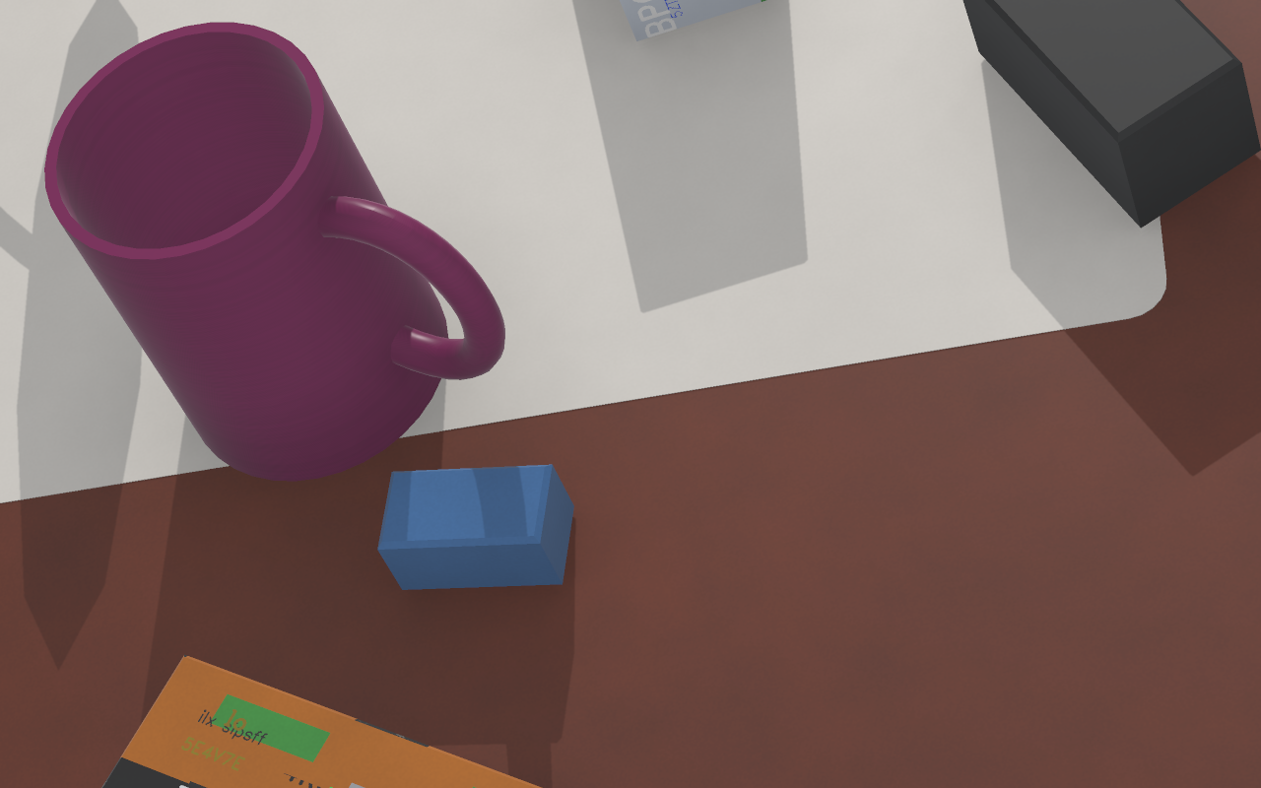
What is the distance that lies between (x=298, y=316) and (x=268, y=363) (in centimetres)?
1.6

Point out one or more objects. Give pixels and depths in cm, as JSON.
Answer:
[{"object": "block", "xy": [476, 527], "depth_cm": 89.4}]

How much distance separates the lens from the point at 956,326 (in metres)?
0.916

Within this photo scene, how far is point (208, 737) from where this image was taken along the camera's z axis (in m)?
0.814

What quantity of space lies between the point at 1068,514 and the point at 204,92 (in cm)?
23.4

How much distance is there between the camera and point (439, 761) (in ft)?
2.607

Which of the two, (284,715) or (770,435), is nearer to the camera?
(284,715)

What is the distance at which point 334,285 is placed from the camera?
0.896m

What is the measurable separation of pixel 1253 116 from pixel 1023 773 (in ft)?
0.580

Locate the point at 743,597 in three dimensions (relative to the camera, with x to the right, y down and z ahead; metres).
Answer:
(0.027, 0.048, 0.889)

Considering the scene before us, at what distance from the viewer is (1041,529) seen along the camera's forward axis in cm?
87.7

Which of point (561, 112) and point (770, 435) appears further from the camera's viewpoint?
point (561, 112)

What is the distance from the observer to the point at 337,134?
34.93 inches

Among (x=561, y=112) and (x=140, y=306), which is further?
(x=561, y=112)

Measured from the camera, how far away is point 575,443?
3.042 ft

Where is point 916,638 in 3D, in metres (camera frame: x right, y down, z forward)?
(0.066, 0.056, 0.870)

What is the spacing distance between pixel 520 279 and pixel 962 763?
0.621ft

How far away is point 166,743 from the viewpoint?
81.6 cm
